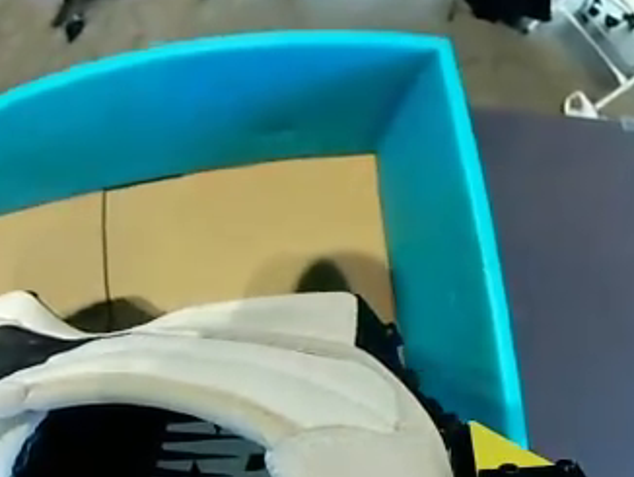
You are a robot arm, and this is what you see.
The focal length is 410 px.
Find the real distance, not the image one, between pixel [524, 43] and pixel [537, 8].
0.16 m or so.

From this vantage point, how far off is pixel [471, 53]?
Depth: 1.27 m.

Is pixel [537, 8] at less than 0.6 m from the camera?
no

Compared with pixel [438, 294], is pixel [524, 43] farther from the camera?
yes

